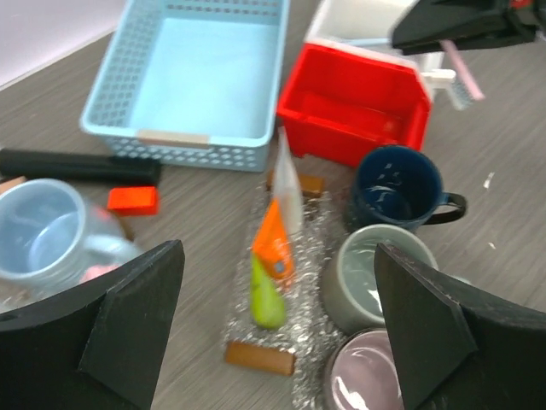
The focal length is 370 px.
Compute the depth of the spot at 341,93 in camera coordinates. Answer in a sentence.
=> The range from the camera to the spot at 341,93 is 0.504 m.
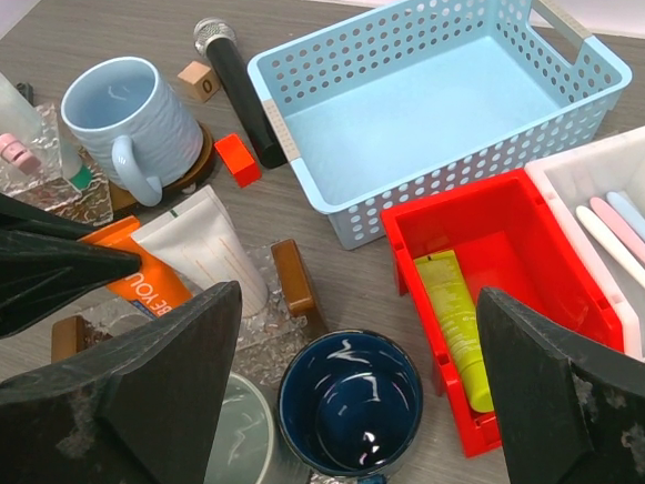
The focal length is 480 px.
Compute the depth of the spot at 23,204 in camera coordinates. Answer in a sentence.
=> The range from the camera to the spot at 23,204 is 0.260 m.
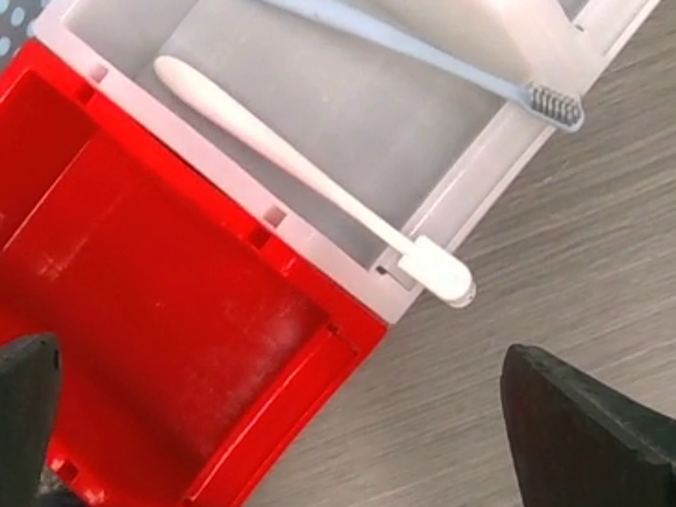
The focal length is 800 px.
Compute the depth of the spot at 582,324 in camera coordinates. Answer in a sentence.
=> The range from the camera to the spot at 582,324 is 0.352 m.
